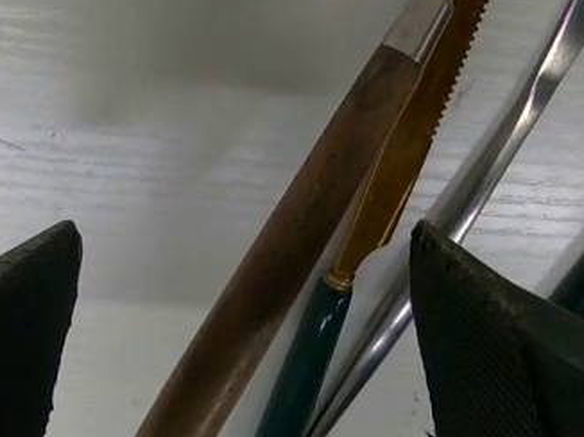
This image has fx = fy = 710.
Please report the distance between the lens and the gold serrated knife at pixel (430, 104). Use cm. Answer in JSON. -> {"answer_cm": 17.7}
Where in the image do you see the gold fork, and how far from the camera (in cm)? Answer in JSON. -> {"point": null, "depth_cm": null}
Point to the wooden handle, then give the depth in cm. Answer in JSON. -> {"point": [287, 260], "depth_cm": 14.2}
